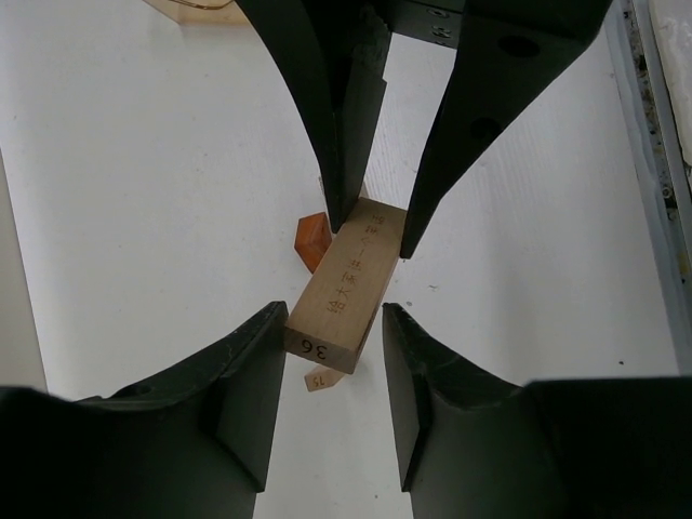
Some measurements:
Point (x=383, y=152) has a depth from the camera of 402 millimetres.
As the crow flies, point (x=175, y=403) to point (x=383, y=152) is 368 millimetres.
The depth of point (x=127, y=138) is 490 millimetres.
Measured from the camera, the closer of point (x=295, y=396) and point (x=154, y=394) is point (x=154, y=394).
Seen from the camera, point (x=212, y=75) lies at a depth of 453 millimetres.
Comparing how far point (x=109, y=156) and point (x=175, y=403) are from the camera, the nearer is point (x=175, y=403).
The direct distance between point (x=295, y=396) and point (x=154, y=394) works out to 388 millimetres.
